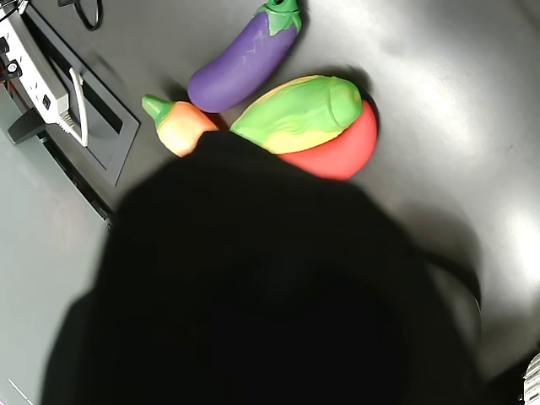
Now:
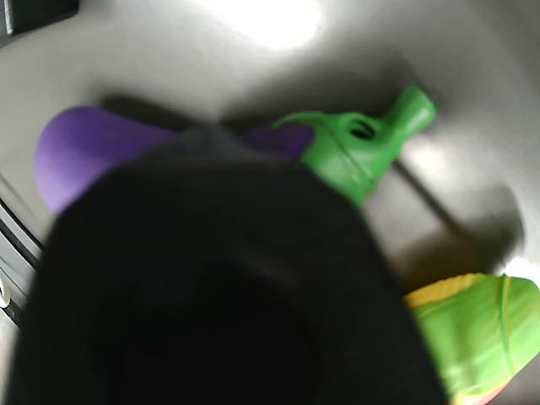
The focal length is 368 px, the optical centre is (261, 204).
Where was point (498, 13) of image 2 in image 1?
out of view
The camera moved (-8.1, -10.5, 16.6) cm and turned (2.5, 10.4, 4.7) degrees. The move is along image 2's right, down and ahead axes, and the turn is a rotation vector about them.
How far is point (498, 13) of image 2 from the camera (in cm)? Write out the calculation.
Match in image 1: out of view, so can't triangulate
Estimated depth ≈ 7.2 cm
